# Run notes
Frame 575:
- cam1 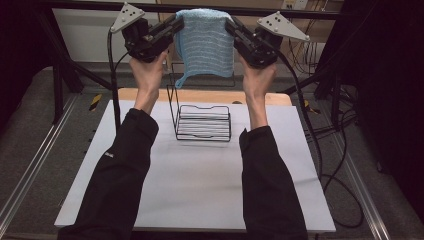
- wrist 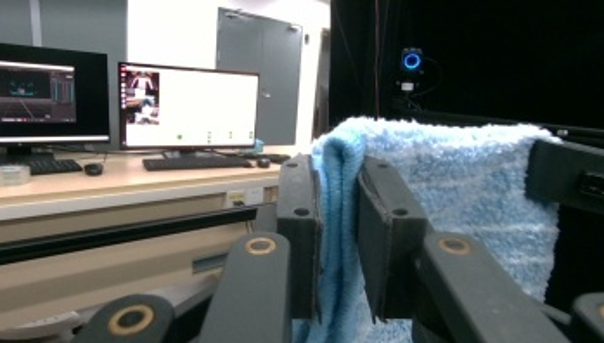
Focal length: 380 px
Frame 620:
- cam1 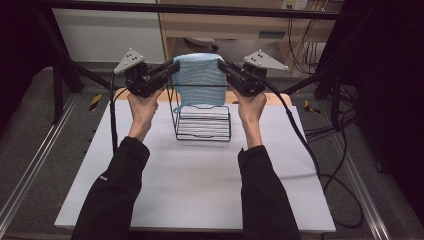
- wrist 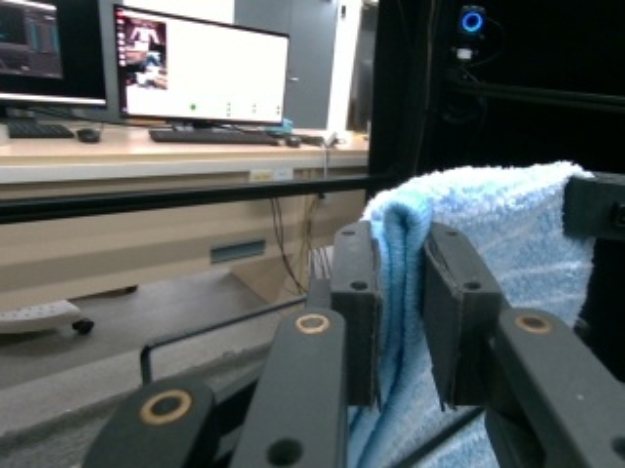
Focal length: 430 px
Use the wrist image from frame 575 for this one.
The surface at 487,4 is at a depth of 116cm.
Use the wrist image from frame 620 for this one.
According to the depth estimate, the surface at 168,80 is 154cm from the camera.
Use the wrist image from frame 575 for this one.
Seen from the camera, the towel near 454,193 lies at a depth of 15cm.
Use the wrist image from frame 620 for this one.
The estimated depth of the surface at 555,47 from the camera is 111cm.
